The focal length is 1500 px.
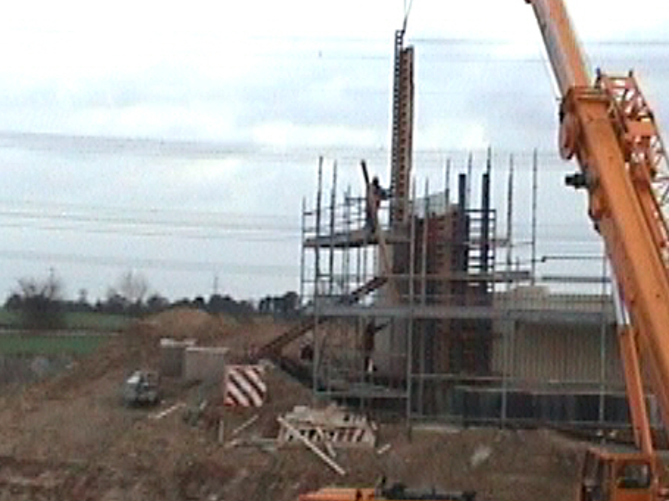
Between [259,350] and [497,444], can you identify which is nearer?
[497,444]

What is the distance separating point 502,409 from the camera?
3037 cm

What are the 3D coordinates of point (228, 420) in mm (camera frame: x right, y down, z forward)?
(-2162, 3481, 30519)

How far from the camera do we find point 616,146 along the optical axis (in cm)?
2075

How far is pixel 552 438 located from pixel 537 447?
79 centimetres

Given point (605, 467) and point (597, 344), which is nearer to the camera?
point (605, 467)

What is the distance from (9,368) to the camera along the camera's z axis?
4808cm

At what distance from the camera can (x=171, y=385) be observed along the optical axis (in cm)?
3594

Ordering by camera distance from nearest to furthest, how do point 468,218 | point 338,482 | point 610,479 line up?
point 610,479 < point 338,482 < point 468,218

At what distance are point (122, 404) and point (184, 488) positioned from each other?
678 cm

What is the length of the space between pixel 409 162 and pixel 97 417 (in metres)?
9.12

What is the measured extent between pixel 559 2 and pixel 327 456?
10.1 meters

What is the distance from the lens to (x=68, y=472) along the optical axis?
94.0 ft

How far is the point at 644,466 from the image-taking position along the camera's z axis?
2012 centimetres

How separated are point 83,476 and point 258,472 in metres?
3.46

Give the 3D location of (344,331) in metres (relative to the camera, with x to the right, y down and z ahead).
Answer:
(0.26, 2.00, 37.08)

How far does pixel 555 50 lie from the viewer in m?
21.8

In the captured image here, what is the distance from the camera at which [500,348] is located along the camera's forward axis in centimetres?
3207

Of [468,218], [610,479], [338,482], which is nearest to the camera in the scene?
[610,479]

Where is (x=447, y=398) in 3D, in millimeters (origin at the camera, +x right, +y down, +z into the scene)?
(2398, 3144, 31608)

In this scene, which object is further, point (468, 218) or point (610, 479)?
point (468, 218)

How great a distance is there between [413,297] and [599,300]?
13.0ft

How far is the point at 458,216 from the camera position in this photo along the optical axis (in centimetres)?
3336
